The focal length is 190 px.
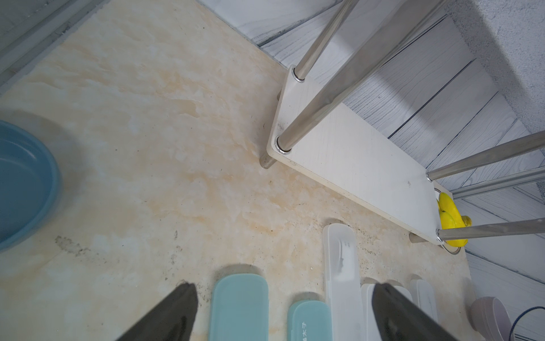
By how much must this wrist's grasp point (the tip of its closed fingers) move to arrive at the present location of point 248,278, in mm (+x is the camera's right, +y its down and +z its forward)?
(-42, 73, 164)

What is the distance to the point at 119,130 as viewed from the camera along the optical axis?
0.243 meters

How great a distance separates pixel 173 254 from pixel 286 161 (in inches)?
7.54

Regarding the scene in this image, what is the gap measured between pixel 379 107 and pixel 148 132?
542 mm

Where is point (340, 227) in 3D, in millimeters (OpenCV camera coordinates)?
(119, 84, 371)

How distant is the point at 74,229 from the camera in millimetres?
197

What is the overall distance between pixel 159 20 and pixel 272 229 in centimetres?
37.5

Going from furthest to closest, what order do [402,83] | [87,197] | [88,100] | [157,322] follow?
[402,83]
[88,100]
[87,197]
[157,322]

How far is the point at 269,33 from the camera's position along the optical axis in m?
0.415

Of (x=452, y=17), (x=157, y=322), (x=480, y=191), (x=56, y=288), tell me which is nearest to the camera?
(x=157, y=322)

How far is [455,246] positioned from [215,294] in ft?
2.249

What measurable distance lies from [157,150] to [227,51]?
24.1 centimetres

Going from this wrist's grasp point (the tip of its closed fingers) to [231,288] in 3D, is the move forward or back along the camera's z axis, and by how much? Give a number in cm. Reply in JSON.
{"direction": "forward", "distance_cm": 15.0}

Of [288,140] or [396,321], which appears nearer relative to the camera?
[396,321]

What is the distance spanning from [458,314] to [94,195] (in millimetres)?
834

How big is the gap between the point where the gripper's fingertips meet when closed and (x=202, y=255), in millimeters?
189

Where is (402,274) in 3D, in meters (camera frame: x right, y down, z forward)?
(0.289, 0.206, 0.449)

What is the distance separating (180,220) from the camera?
24.9cm

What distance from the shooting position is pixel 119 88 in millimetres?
258

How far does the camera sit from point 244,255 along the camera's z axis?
0.913 feet

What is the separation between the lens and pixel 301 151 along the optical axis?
30.8 centimetres

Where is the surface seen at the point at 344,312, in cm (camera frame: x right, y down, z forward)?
(11.2, 21.1, 32.7)

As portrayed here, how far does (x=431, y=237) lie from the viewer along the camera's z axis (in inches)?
17.39

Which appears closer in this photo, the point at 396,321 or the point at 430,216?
the point at 396,321

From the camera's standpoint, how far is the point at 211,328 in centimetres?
22.6

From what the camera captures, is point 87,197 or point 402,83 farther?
point 402,83

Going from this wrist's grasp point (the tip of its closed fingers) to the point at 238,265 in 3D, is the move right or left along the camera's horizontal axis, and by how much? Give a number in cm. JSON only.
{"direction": "left", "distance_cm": 5.7}
